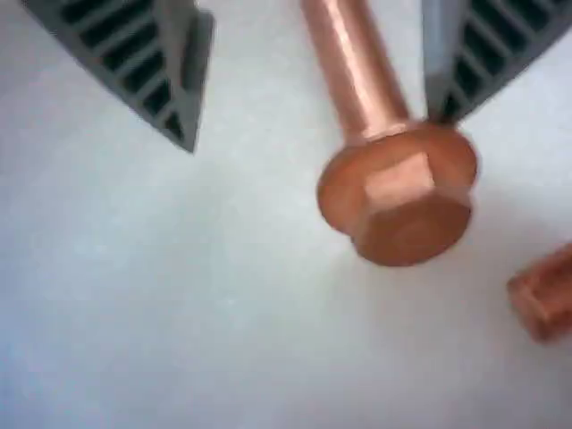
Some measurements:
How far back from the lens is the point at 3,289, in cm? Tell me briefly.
The distance from the camera to the point at 3,289 is 14.6 centimeters.

